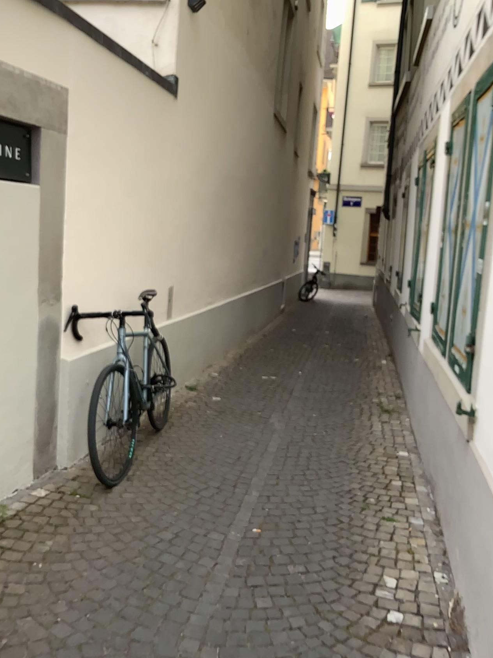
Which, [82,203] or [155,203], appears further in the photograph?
[155,203]

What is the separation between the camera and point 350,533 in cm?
319

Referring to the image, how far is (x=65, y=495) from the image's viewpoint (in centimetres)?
330

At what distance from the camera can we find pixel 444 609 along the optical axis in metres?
2.53

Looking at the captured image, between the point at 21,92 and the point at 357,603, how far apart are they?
2.74 metres

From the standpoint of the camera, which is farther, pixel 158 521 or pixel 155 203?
pixel 155 203

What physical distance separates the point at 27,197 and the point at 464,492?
2425 mm

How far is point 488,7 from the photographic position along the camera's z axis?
9.80 ft

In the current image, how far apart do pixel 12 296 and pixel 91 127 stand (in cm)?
123

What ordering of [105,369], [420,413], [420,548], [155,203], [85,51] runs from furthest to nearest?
1. [155,203]
2. [420,413]
3. [105,369]
4. [85,51]
5. [420,548]

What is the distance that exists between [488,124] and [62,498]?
274 cm

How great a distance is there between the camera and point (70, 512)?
3126mm

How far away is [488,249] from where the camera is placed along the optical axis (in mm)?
2555

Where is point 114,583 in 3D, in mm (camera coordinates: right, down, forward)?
(-541, 1039, 2604)

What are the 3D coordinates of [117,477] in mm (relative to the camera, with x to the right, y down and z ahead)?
(-739, 850, 3618)

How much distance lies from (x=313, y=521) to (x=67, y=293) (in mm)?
1834

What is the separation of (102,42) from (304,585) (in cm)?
317

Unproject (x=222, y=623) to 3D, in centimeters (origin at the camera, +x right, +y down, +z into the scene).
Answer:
(-9, 112, 242)

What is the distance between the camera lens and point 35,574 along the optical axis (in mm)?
2586

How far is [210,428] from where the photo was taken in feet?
15.7

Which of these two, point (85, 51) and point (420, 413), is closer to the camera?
point (85, 51)

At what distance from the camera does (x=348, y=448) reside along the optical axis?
448 cm

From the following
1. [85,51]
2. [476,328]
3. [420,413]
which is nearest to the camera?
[476,328]
